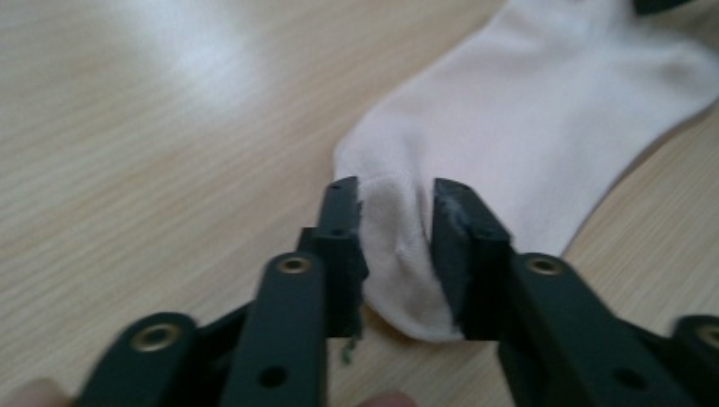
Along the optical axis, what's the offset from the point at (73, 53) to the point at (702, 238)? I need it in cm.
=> Approx. -4.5 cm
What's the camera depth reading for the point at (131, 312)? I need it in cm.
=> Approx. 11.2 cm
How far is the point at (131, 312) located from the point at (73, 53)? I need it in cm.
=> Approx. 13.7 cm
